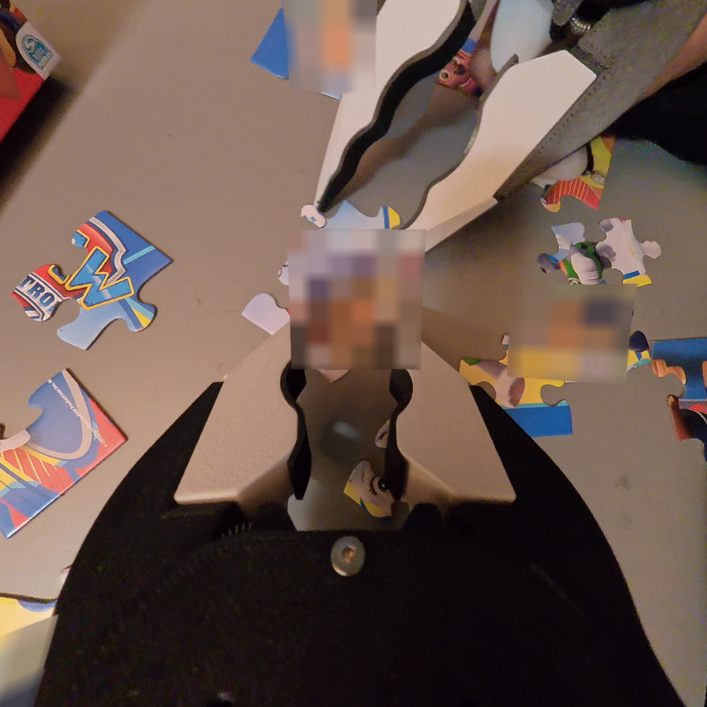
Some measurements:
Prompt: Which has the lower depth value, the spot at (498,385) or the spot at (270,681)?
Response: The spot at (270,681) is nearer.

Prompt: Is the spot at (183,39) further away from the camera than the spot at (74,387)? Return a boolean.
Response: True

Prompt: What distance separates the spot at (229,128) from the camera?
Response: About 0.168 m.

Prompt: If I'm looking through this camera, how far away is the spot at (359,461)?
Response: The depth is 0.146 m.

